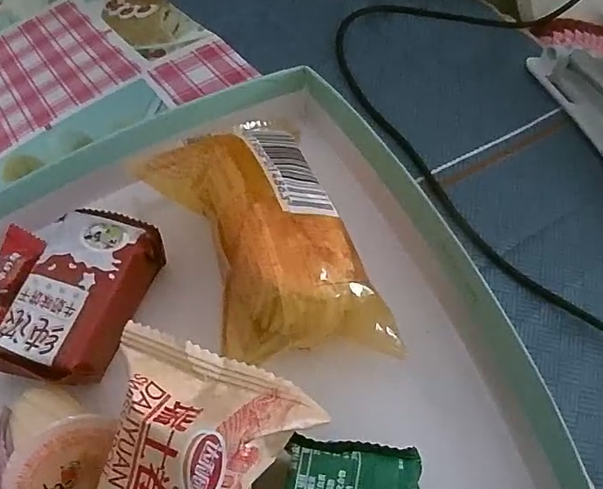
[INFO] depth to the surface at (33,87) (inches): 11
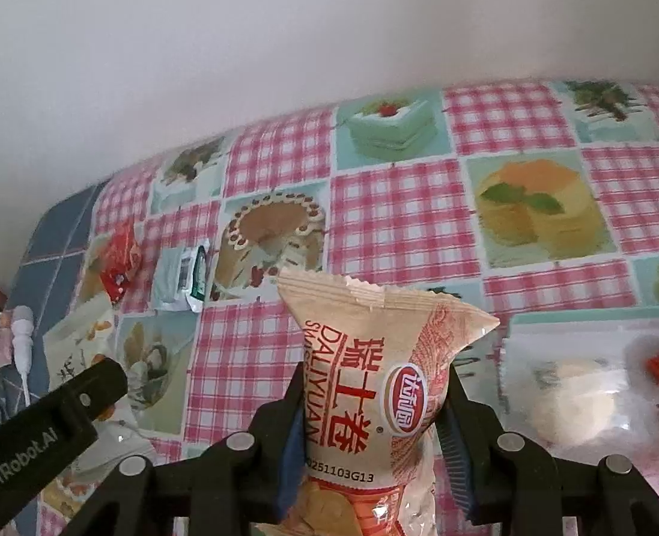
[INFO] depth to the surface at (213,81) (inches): 16
